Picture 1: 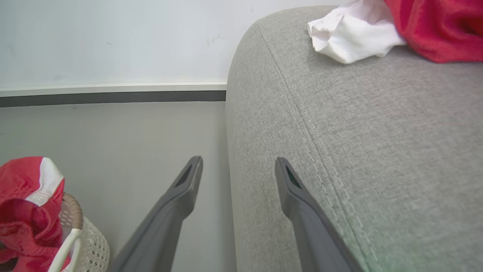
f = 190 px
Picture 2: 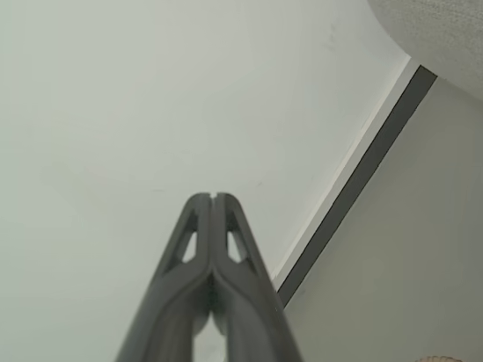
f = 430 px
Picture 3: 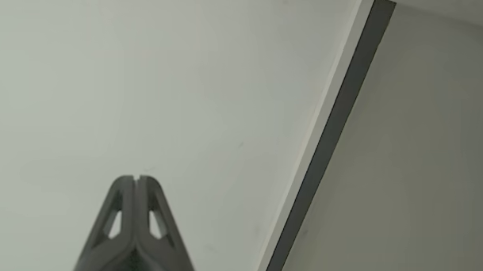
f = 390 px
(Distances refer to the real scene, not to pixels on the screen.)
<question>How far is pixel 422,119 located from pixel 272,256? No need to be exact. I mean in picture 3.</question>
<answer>46 cm.</answer>
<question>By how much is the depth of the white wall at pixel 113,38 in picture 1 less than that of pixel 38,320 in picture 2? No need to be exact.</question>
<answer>41 cm.</answer>
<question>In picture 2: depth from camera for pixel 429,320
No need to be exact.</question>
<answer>63 cm.</answer>
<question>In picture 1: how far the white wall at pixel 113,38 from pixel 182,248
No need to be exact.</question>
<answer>55 cm.</answer>
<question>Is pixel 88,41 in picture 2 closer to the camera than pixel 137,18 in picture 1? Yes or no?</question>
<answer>No.</answer>
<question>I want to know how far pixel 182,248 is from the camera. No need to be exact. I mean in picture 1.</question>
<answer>36 cm.</answer>
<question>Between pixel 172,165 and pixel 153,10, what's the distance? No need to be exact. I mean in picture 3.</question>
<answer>30 cm.</answer>
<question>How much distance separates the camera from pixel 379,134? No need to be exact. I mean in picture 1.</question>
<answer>10 cm.</answer>
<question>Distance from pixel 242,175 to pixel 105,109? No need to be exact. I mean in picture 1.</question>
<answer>63 cm.</answer>
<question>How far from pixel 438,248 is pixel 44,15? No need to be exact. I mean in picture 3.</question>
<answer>69 cm.</answer>
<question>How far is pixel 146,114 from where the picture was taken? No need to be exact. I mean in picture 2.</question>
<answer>70 cm.</answer>
